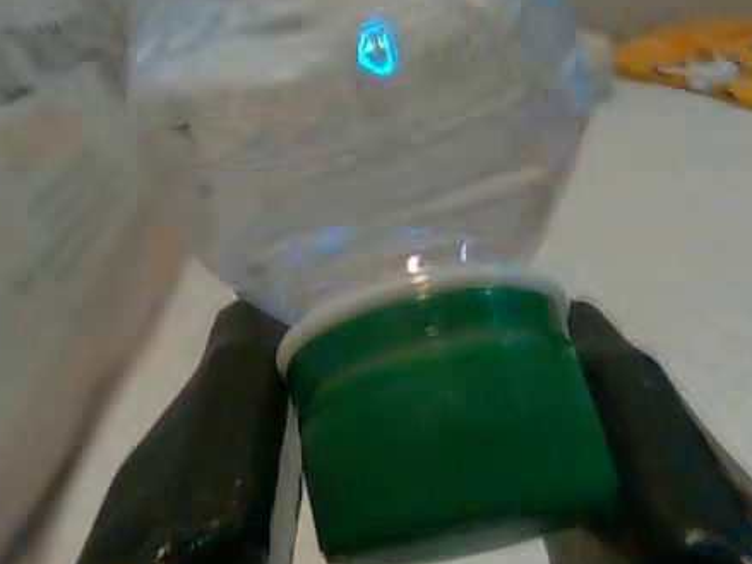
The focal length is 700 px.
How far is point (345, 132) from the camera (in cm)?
8.7
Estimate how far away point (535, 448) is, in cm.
6.0
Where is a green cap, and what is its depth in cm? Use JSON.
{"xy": [449, 426], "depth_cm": 6.1}
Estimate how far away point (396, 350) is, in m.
0.065
